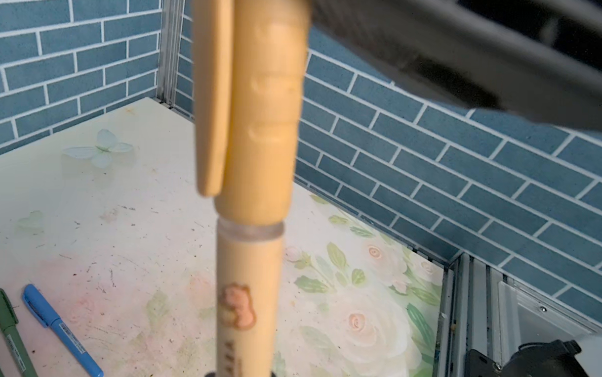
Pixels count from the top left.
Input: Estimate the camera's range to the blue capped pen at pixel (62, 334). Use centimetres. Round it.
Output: The camera is 32 centimetres from the blue capped pen at pixel (62, 334).
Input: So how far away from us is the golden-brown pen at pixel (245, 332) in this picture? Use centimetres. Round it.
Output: It's 6 centimetres away.
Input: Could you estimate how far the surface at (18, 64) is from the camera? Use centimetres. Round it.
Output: Estimated at 43 centimetres.
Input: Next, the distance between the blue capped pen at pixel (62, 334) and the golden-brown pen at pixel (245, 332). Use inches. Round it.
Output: Roughly 15 inches in a straight line.
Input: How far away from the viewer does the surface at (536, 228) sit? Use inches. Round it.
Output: Roughly 25 inches from the viewpoint.
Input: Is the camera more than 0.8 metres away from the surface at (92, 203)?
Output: no
